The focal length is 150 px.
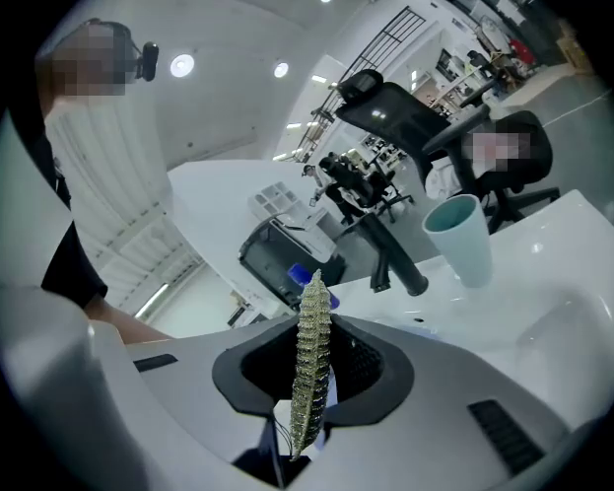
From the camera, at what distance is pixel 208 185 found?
2533 millimetres

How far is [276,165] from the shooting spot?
3.61 metres

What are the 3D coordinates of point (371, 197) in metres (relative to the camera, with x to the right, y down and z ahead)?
(0.745, -0.561, 1.605)

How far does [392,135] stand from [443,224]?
0.57 metres

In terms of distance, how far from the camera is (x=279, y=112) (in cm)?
450.4

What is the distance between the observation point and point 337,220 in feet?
10.32

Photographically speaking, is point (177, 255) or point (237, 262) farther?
point (177, 255)

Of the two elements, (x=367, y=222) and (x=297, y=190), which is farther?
(x=297, y=190)

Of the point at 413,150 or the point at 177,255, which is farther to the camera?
the point at 177,255

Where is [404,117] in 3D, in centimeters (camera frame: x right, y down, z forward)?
(43.4, -58.2, 46.6)

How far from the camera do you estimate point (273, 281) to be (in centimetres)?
156.1

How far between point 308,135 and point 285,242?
557.1 cm

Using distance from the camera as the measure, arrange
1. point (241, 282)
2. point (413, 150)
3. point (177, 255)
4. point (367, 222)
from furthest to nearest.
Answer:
point (177, 255) > point (241, 282) > point (413, 150) > point (367, 222)

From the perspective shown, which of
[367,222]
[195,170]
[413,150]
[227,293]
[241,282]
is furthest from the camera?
[227,293]

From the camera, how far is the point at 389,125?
1.600 ft

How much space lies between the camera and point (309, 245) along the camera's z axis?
5.286 feet

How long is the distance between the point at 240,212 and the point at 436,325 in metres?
2.96

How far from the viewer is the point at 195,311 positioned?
3202 mm

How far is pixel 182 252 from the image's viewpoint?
119.67 inches

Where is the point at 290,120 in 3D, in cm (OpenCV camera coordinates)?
(-72.2, -491.1, 484.8)

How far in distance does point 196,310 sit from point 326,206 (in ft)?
13.63

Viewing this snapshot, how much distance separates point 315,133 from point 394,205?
488.2cm

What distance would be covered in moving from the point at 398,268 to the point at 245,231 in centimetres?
262.1
